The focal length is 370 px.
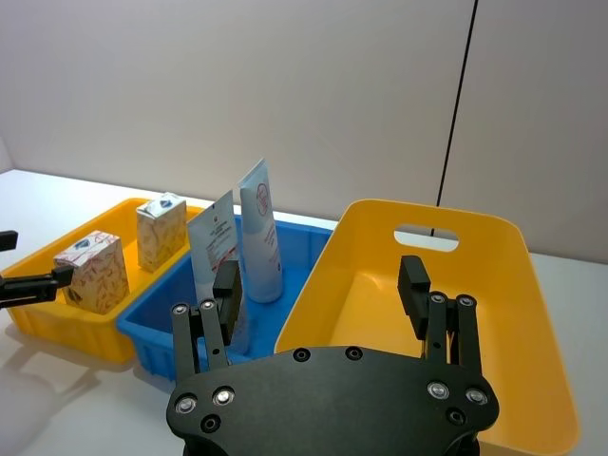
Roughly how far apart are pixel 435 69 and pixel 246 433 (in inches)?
18.70

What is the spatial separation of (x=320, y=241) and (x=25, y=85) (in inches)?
25.96

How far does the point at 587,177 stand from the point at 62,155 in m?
0.914

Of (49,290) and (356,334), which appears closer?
(49,290)

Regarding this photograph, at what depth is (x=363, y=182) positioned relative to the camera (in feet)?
1.891

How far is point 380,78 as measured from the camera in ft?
1.604

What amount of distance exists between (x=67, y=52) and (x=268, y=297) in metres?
0.558

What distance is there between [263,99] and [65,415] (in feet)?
1.491

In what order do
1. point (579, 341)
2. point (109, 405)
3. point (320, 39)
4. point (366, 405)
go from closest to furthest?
point (366, 405) → point (109, 405) → point (579, 341) → point (320, 39)

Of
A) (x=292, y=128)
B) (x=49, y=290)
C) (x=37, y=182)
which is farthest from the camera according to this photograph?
(x=37, y=182)

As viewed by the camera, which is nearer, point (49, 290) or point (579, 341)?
point (49, 290)

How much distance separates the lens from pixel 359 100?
513 mm

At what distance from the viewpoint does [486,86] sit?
17.81 inches

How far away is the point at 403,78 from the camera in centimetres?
48.0

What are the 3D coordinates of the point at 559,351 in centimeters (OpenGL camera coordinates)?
(17.1, -8.5, -24.9)

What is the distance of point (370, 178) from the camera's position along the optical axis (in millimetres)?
569

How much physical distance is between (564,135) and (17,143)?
99.5 cm

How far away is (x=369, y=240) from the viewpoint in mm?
471

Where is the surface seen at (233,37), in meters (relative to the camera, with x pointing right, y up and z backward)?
(-0.103, 0.268, -0.527)

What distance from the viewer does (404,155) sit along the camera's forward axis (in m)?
0.532

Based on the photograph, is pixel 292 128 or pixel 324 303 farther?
pixel 292 128

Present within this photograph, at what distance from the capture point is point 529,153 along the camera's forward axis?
0.474 meters

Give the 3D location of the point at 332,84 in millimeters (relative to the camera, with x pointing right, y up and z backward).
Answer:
(38, 196, -514)
